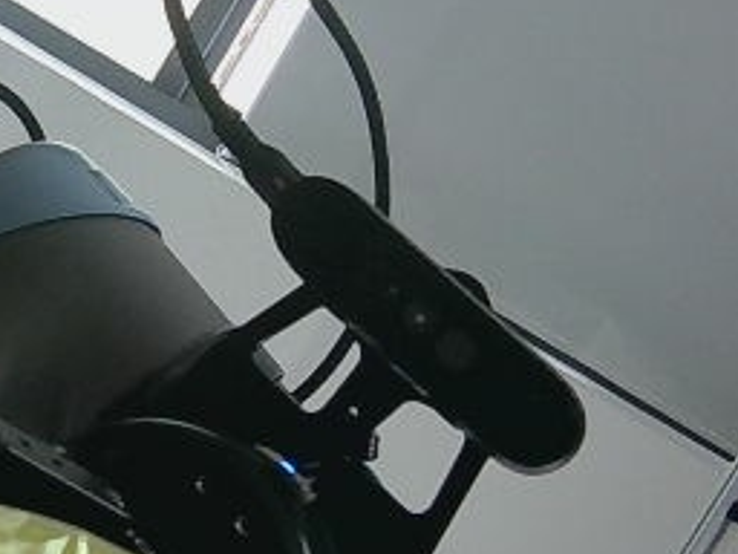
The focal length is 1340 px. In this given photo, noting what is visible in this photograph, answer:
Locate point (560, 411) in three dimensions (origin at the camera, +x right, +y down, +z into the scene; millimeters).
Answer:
(41, 29, 293)

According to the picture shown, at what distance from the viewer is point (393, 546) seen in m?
0.318

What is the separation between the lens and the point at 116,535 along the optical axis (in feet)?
0.813

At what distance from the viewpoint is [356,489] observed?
32.1cm

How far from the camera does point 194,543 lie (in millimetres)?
277

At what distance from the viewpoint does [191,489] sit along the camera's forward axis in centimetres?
27.9

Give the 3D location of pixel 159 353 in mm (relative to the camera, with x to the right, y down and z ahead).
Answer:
(-58, 21, 369)

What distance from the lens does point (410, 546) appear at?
318mm

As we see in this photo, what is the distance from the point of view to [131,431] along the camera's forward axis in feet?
0.927

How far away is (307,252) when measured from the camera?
305mm

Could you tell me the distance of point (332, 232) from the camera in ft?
0.993

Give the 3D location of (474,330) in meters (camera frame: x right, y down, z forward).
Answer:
(0.022, 0.012, 0.295)
